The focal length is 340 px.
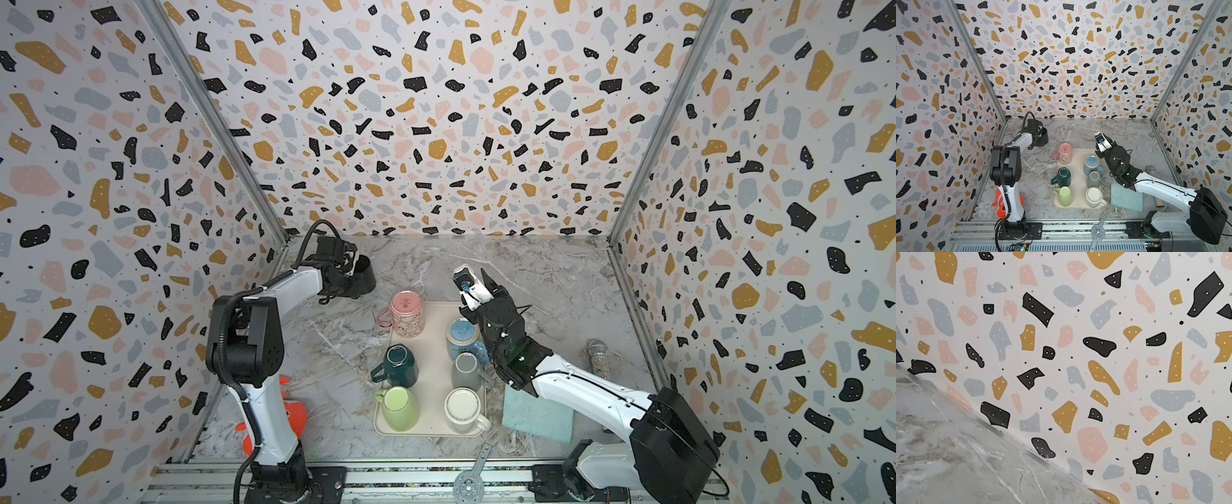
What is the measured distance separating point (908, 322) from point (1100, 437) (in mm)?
371

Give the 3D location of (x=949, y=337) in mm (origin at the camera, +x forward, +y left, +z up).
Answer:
(587, 188, 61)

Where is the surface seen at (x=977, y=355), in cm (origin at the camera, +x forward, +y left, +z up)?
(58.4, 14.4, 3.3)

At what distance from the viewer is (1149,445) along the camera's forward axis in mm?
543

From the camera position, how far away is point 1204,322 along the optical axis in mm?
469

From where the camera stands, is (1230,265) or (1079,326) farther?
(1079,326)

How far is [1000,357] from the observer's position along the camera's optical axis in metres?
0.573

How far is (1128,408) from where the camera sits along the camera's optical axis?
536mm

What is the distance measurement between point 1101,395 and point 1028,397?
0.126m

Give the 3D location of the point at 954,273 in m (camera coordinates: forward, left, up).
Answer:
(0.551, 0.168, 0.149)

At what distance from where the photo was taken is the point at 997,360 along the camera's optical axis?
1.889ft

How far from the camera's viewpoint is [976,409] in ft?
2.017

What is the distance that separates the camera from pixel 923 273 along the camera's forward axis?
56.5cm

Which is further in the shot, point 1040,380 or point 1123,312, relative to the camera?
point 1040,380

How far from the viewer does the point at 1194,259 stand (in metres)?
0.451

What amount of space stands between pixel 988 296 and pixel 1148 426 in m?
0.317

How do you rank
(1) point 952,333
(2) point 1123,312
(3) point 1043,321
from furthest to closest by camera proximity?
(1) point 952,333 > (3) point 1043,321 > (2) point 1123,312

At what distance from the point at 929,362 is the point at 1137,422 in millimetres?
371

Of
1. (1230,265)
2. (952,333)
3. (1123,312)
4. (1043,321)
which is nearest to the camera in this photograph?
(1230,265)

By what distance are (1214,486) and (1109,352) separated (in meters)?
0.267

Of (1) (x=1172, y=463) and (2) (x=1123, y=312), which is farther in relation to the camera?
(1) (x=1172, y=463)

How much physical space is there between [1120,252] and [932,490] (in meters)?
0.383

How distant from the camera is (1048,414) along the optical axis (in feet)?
1.900
